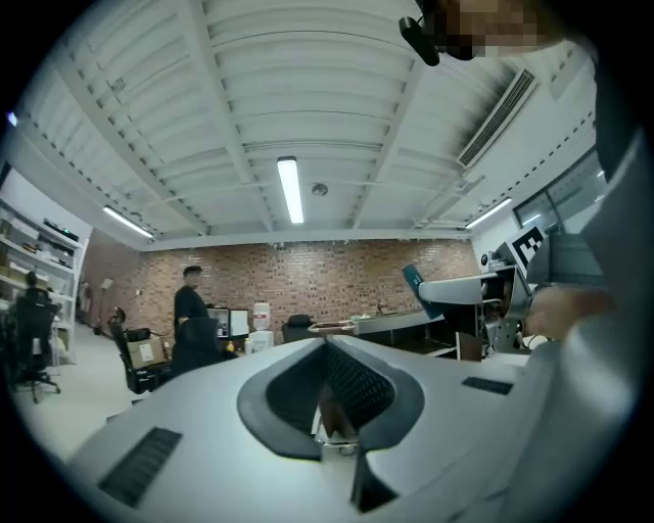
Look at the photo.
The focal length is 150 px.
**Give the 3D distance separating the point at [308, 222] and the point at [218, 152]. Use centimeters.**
271.3cm

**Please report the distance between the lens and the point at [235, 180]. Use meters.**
2.717m

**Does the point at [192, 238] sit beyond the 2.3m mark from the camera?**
yes

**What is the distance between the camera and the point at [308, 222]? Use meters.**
4.259m

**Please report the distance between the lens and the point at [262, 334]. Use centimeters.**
300.0cm

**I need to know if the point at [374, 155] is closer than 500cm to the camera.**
yes

